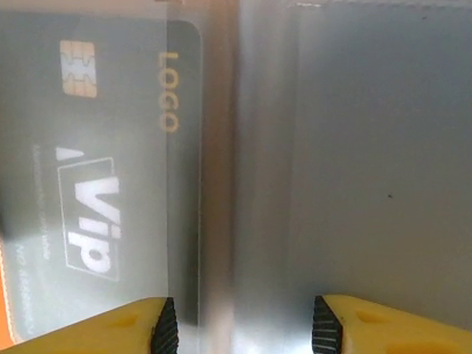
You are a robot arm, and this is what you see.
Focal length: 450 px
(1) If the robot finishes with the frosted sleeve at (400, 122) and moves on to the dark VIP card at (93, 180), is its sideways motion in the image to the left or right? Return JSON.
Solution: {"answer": "left"}
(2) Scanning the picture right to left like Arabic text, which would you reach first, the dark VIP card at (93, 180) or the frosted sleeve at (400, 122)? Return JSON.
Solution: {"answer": "the frosted sleeve"}
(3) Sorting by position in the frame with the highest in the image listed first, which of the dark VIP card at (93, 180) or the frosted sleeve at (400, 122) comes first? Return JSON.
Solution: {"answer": "the frosted sleeve"}
